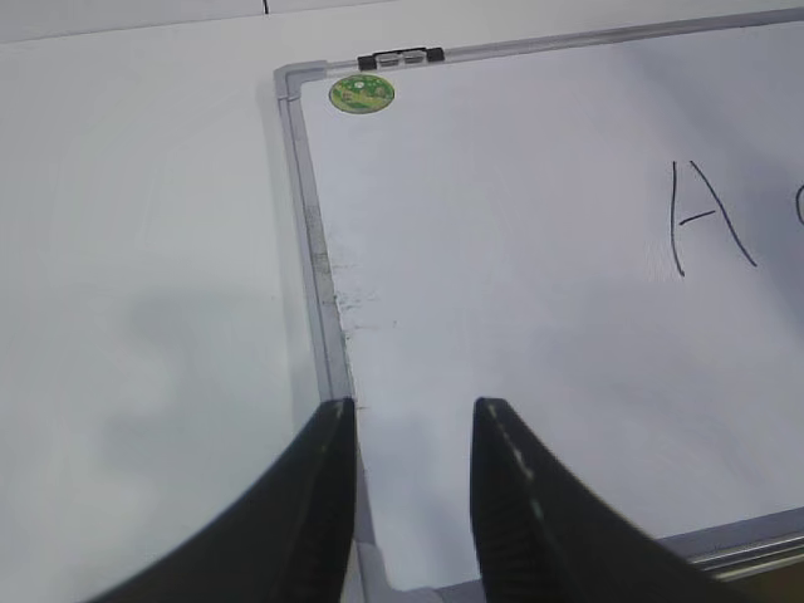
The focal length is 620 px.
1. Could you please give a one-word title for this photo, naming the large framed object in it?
Whiteboard
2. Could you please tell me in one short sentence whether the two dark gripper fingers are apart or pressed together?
The two gripper fingers are apart, with a gap between them.
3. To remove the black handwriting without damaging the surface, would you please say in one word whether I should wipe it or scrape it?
Wipe
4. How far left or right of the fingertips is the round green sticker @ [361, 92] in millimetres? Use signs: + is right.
-41
